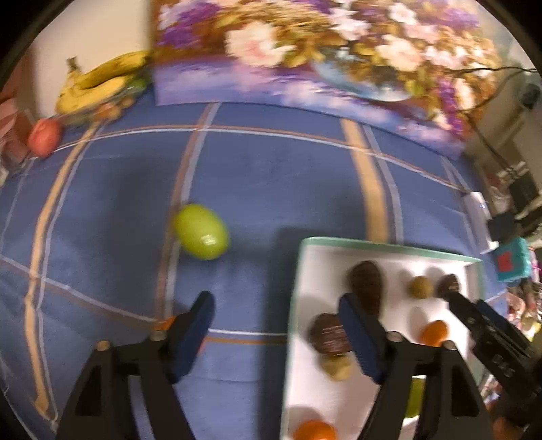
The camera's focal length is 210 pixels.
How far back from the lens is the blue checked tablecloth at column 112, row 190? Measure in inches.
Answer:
7.1 in
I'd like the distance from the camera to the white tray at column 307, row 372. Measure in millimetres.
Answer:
149 mm
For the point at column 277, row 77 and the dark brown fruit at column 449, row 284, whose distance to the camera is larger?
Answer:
the point at column 277, row 77
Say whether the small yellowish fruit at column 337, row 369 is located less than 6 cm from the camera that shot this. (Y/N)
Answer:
N
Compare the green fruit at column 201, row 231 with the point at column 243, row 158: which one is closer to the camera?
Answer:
the green fruit at column 201, row 231
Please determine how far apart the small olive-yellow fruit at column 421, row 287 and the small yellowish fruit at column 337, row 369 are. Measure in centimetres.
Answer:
11.9 cm
